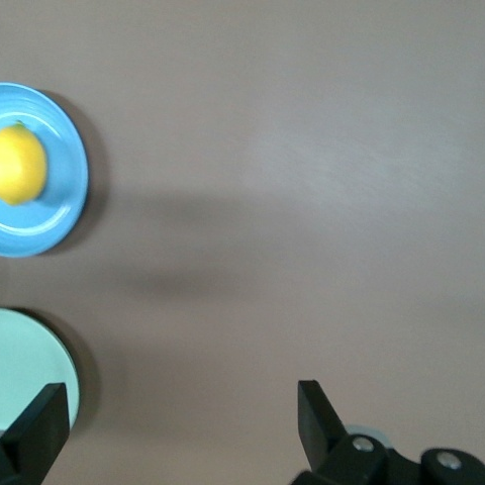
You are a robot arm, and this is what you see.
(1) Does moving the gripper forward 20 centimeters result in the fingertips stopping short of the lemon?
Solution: Yes
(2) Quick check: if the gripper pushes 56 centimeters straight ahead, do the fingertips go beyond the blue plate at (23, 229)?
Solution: Yes
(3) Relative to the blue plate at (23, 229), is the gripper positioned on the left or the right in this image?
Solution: Right
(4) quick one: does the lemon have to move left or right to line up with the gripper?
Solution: Right
